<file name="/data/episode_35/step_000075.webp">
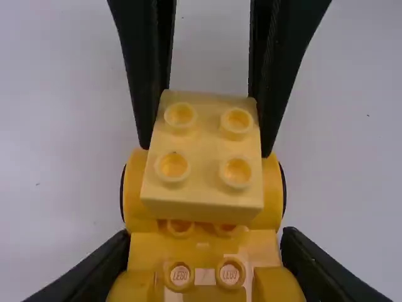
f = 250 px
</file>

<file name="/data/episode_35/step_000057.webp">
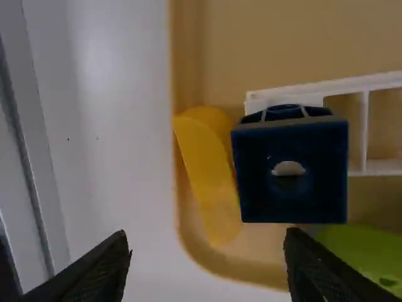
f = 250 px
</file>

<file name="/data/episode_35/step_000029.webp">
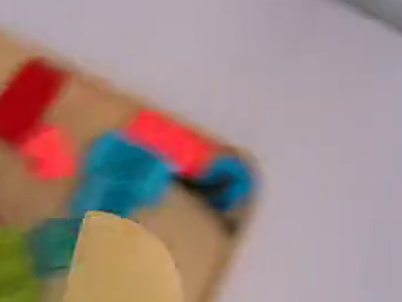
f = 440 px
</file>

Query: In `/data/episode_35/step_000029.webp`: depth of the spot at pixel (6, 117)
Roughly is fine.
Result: Approximately 12 inches
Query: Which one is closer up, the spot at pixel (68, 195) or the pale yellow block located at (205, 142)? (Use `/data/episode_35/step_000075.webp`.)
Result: The pale yellow block located at (205, 142)
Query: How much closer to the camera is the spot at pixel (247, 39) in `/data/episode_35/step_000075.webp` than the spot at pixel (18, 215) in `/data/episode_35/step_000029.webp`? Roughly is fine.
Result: 4 inches
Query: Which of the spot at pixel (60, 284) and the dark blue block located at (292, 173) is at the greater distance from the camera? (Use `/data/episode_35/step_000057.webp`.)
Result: The dark blue block located at (292, 173)
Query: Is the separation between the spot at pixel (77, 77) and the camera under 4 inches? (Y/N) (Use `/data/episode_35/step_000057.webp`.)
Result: N
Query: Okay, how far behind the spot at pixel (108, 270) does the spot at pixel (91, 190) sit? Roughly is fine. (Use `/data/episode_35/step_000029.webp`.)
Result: Approximately 9 inches
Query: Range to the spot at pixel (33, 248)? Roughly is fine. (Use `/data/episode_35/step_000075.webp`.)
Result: Approximately 4 inches
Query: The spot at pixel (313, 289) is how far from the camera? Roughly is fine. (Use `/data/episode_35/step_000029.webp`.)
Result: Approximately 12 inches
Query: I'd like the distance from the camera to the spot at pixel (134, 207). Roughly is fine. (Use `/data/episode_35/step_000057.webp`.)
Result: Approximately 7 inches
